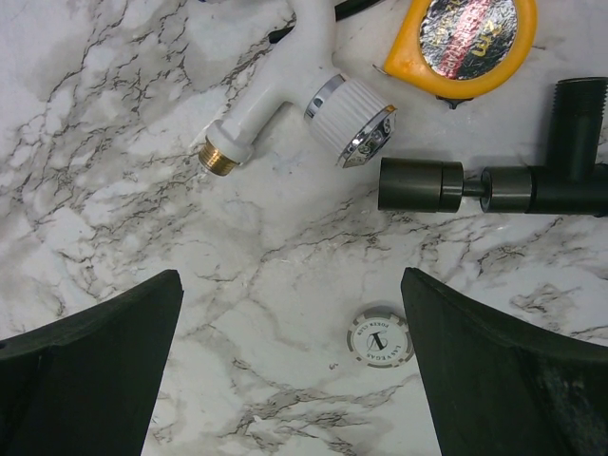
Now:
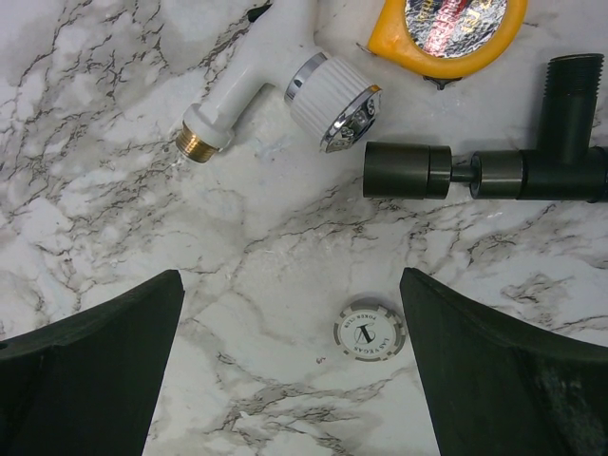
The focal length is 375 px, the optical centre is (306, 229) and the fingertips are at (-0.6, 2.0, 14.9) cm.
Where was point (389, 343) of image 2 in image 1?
[400, 350]
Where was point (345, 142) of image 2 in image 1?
[362, 159]
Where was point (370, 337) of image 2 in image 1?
[382, 344]
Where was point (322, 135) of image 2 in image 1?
[340, 152]
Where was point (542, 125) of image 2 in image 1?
[550, 143]
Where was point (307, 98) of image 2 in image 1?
[326, 117]
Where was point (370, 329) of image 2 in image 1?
[382, 336]
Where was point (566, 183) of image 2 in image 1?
[573, 199]
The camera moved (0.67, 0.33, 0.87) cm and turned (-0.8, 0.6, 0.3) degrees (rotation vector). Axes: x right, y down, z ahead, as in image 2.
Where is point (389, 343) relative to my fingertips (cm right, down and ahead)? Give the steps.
Same point in image 1: (400, 350)
Lens distortion: small
Corrected for the turn = (400, 350) rotated by (0.8, -0.6, -0.3) degrees = (396, 343)
Parallax in x = 396 - 389 = 7 px, too small to triangulate
Depth ≈ 22.5 cm
Right of the camera = (x - centre x) · depth / focal length = (389 - 306) · 22.5 / 375 = 5.0 cm
Down from the camera = (y - centre y) · depth / focal length = (343 - 229) · 22.5 / 375 = 6.8 cm
Offset = (right, down, depth) - fingertips = (5.0, 6.8, 22.5) - (-0.6, 2.0, 14.9) = (5.6, 4.8, 7.6) cm
Would closing now pinch that exact spot? no
